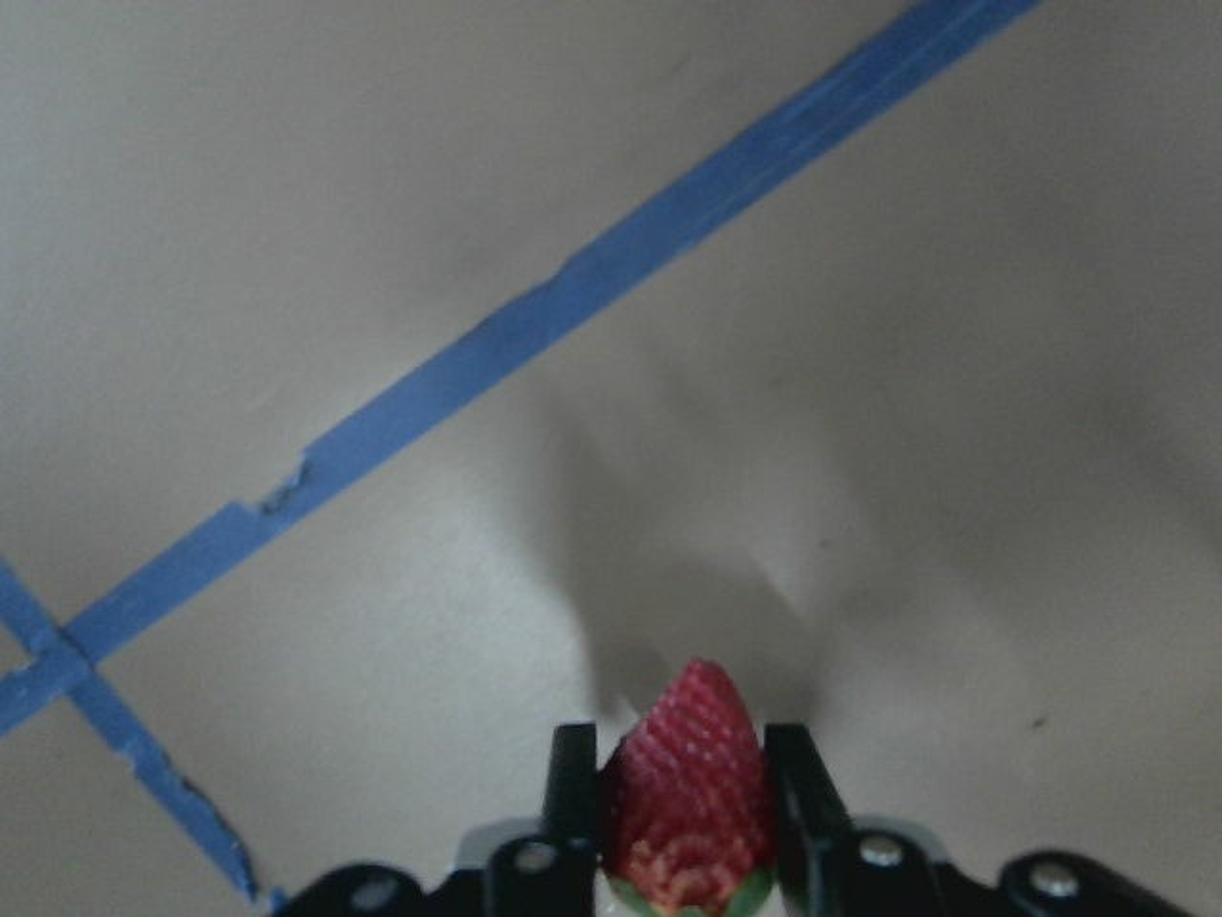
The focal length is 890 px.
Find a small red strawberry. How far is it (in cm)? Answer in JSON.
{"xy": [684, 778], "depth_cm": 13.0}
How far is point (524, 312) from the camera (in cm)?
14.7
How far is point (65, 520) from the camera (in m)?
0.167
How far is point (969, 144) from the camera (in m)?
0.133
